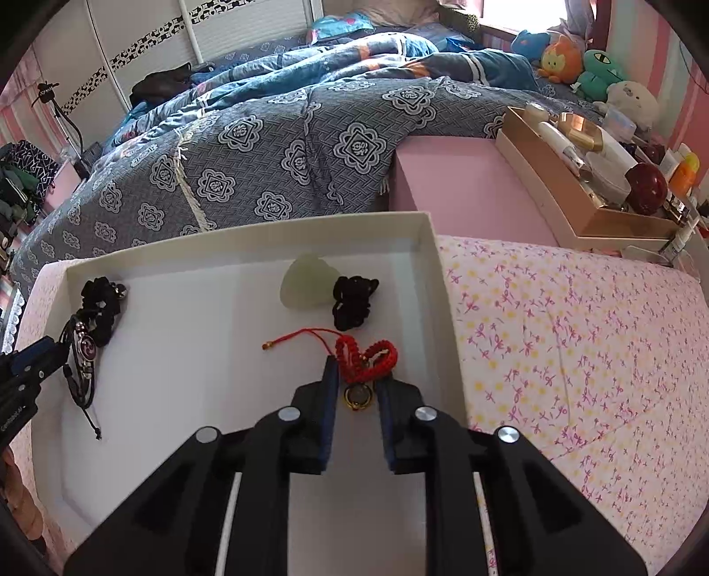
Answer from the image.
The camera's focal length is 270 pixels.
1. Give the depth of the spot at pixel (199, 114) relative to the camera. Answer in mm.
approx. 774 mm
2. Is the spot at pixel (566, 390) at a shallower depth than the spot at pixel (523, 184)?
yes
3. depth check: the spot at pixel (573, 216) vs the spot at pixel (519, 306), which is farther
the spot at pixel (573, 216)
4. how far away is the spot at pixel (510, 414) from the camera in this shot
Answer in mm.
approx. 112 mm
5. Find the distance between the spot at pixel (463, 292) and the camera. Answer in mm.
approx. 146 mm
